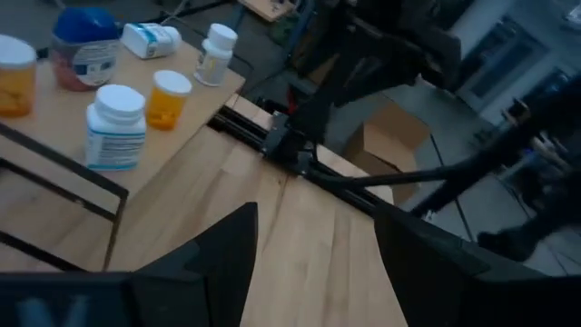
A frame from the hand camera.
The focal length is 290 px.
<question>How far do you reckon point <93, 108> is from point <280, 28>?
1. 3.857 meters 2. 1.868 meters</question>
<answer>1</answer>
<question>How much farther away does point <280, 28> sit than point <196, 145>?
1. 5.585 meters 2. 3.115 meters</question>
<answer>2</answer>
<question>Of the two, point <97, 24> and point <93, 108>, which is closest to the camera?
1. point <97, 24> 2. point <93, 108></question>
<answer>2</answer>
<question>Of point <546, 38> and point <170, 104>, which is a longer way from the camera?
1. point <170, 104> 2. point <546, 38></question>
<answer>2</answer>
<question>Judging from the image, how far is point <93, 112> from point <97, 24>?
1. 0.077 meters 2. 0.320 meters 3. 0.199 meters 4. 0.124 meters</question>
<answer>4</answer>
<question>How far away does point <93, 112> sit from the point where this was shot?
1. 0.266 meters 2. 0.565 meters 3. 0.388 meters</question>
<answer>1</answer>
<question>What distance is there between point <170, 104> and point <546, 38>?
1. 4.057 meters 2. 2.649 meters 3. 6.215 meters</question>
<answer>3</answer>
